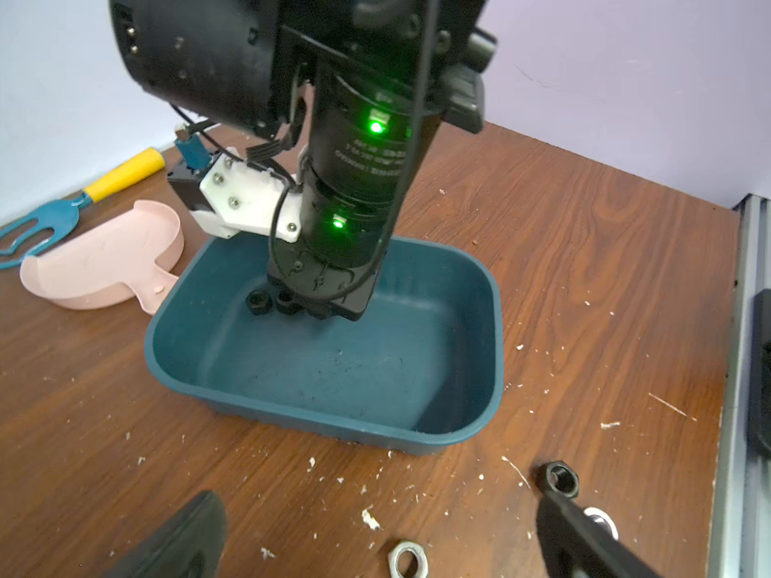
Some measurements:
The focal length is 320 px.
Q1. If the black nut @ [257, 299] gets towed away from the middle of the image, which side goes last, right or left?
A1. Right

Q2. To group a napkin with the black nut @ [257, 299], which side of the photo, left or right, should it be placed on?
A2. Left

Q3. Holding the pink dustpan @ [112, 263] still, which way must the gripper be shifted, left or right as the camera sees it, to end up at the pink dustpan @ [112, 263]?
A3. Left

